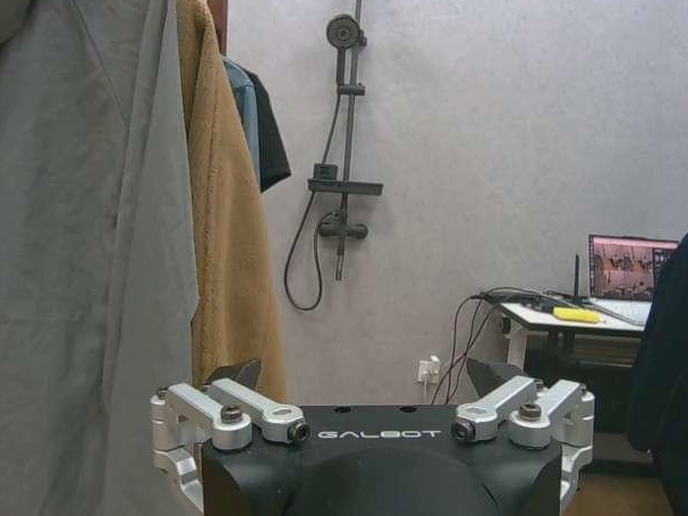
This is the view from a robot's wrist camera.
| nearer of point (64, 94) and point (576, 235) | point (64, 94) |
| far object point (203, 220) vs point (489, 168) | point (489, 168) |
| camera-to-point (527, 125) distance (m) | 1.55 |
